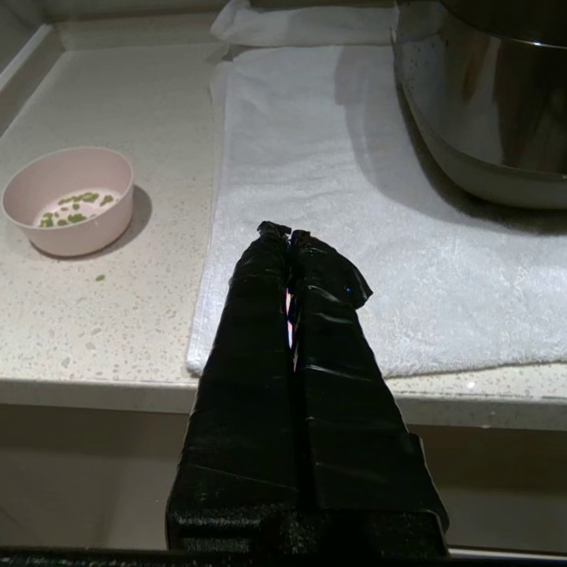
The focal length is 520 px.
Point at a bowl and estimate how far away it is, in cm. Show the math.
Pixel: (67, 195)
Edge pixels: (2, 201), (132, 201)
Size in pixels = 132 - 2 = 130 px
Real size: about 12.2 cm
Distance from the camera = focal length * real size / size in pixels = 520 * 12.2 / 130 = 48.8 cm
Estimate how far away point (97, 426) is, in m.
0.46
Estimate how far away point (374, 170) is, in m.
0.49
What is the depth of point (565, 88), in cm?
31.4
